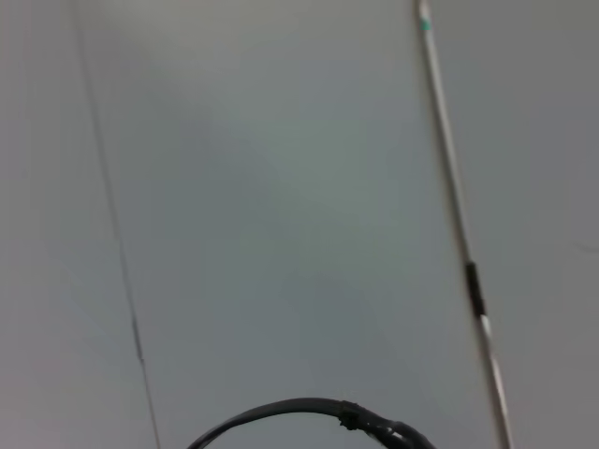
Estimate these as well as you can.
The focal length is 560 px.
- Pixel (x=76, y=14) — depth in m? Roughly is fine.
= 0.65
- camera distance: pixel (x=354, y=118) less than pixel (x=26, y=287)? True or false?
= True.
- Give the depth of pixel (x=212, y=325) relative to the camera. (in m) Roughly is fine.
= 0.58
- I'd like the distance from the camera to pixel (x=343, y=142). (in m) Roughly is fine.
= 0.49
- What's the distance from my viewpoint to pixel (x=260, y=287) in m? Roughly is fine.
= 0.55
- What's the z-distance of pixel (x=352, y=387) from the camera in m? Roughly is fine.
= 0.51
